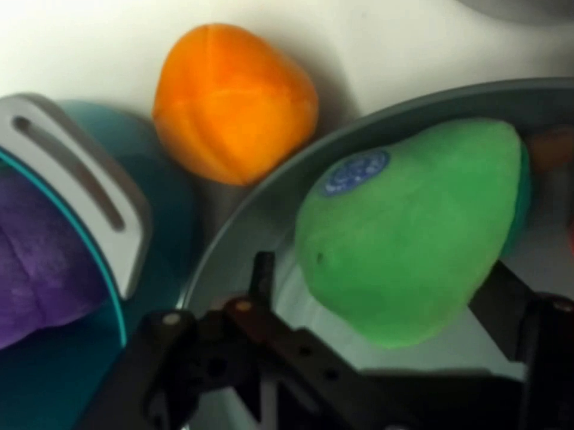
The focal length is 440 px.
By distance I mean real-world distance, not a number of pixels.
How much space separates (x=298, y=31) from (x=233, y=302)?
0.342 ft

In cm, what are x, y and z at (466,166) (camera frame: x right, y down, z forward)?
(4.9, -1.3, 12.0)

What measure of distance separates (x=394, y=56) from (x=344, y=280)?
8.9 cm

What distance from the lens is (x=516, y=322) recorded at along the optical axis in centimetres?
13.2

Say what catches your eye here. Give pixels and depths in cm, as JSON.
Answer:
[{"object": "green pear plush toy", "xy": [416, 239], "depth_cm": 11.6}, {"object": "oval blue label", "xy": [354, 171], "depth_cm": 13.0}]

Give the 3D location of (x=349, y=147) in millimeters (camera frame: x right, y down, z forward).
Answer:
(21, -23, 146)

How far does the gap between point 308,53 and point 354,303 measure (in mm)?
97

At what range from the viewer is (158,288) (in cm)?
14.6

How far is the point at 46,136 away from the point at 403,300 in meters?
0.103

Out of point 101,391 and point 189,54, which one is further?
point 189,54

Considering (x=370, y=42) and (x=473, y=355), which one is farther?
(x=473, y=355)

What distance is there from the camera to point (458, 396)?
0.089m

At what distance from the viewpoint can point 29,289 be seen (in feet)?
0.504

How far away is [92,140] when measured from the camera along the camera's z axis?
110 mm

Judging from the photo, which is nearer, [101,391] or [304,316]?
[101,391]

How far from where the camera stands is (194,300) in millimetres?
173

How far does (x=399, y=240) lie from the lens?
11.7cm

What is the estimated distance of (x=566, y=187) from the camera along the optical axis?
0.512 ft
